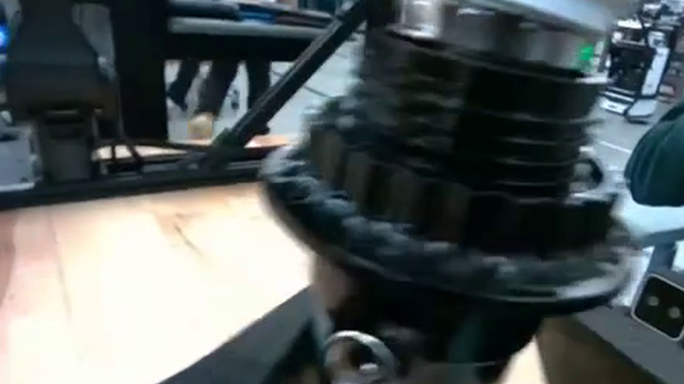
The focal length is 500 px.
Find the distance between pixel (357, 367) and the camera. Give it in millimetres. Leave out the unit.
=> 68
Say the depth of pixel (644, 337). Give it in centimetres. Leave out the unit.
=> 7.3
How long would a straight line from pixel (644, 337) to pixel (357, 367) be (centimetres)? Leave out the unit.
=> 4.6
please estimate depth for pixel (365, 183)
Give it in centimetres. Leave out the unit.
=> 6.3
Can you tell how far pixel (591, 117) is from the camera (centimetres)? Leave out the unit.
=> 6.5
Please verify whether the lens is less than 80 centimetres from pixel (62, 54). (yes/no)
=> Yes.
